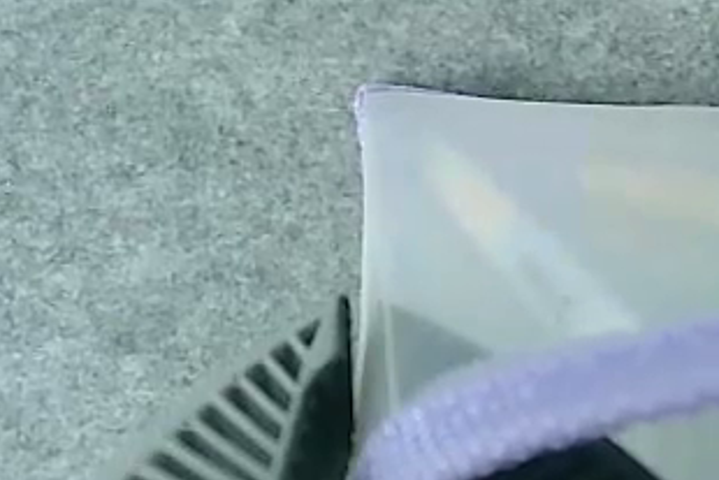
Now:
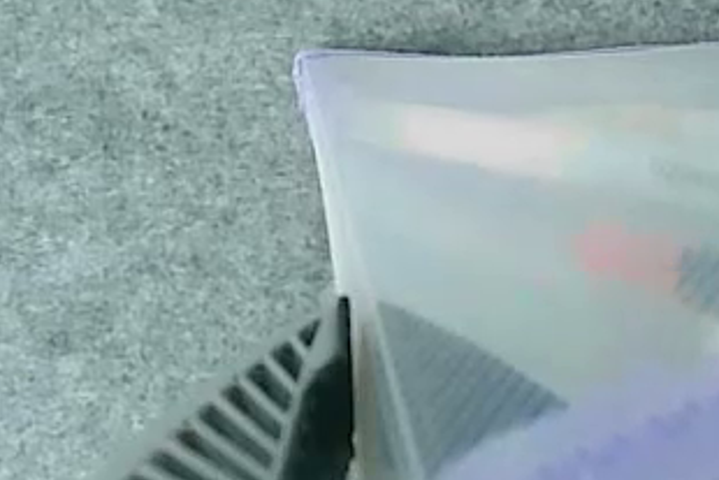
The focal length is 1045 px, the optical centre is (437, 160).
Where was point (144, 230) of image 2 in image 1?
[213, 240]
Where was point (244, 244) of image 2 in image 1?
[308, 260]
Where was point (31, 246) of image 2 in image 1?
[103, 247]
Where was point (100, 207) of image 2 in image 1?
[173, 215]
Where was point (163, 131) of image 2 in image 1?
[237, 146]
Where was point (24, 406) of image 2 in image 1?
[86, 401]
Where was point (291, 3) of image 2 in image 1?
[367, 32]
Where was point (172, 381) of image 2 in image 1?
hidden
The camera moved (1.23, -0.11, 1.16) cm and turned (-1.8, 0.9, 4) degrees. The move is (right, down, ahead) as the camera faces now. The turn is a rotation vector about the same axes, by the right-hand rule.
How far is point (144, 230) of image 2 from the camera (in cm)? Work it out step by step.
In image 1: (213, 240)
Lens distortion: small
Without the rotation = (213, 240) rotated by (1.8, -0.9, -4) degrees = (201, 223)
Shift in x = 201 − 144 = 57 px
Pixels from centre = 201 − 437 = -236 px
Depth = (focal length × move right − pixels from centre × move ahead) ÷ shift = (1045 × 1.23 − (-236) × 1.16) ÷ 57 = (1285.35 − (-273.76)) ÷ 57 = 1559.11 ÷ 57 = 27.4 cm
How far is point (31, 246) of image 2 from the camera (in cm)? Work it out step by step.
In image 1: (103, 247)
Lens distortion: small
Without the rotation = (103, 247) rotated by (1.8, -0.9, -4) degrees = (91, 238)
Shift in x = 91 − 31 = 60 px
Pixels from centre = 91 − 437 = -346 px
Depth = (focal length × move right − pixels from centre × move ahead) ÷ shift = (1045 × 1.23 − (-346) × 1.16) ÷ 60 = (1285.35 − (-401.36)) ÷ 60 = 1686.71 ÷ 60 = 28.1 cm
